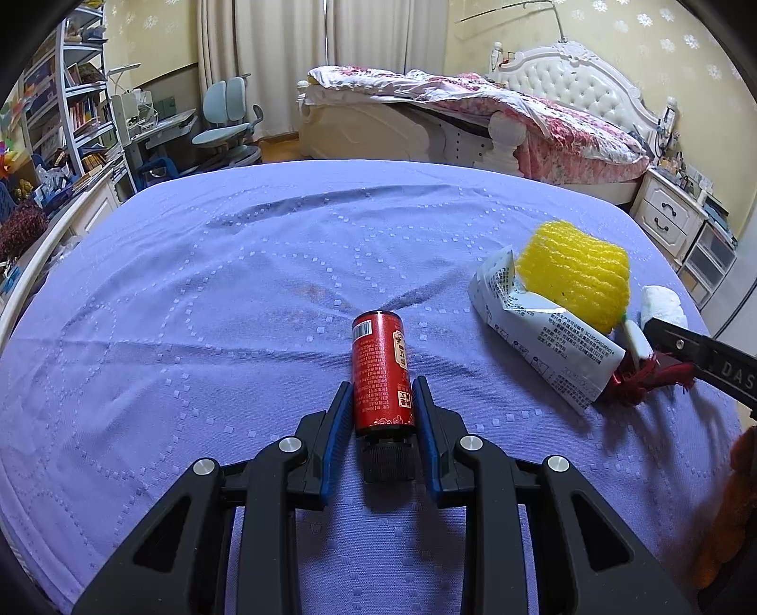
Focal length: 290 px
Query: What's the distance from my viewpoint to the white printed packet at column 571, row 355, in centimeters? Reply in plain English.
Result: In this image, the depth of the white printed packet at column 571, row 355 is roughly 11.0 cm.
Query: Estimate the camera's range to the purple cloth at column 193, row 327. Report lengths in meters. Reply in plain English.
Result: The z-distance from the camera to the purple cloth at column 193, row 327 is 0.146 m.
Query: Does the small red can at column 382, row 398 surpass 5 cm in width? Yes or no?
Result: No
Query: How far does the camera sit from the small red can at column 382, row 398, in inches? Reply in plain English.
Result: Measured from the camera, the small red can at column 382, row 398 is 4.0 in away.
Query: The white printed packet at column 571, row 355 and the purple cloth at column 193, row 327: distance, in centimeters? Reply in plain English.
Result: The white printed packet at column 571, row 355 and the purple cloth at column 193, row 327 are 20.0 cm apart.
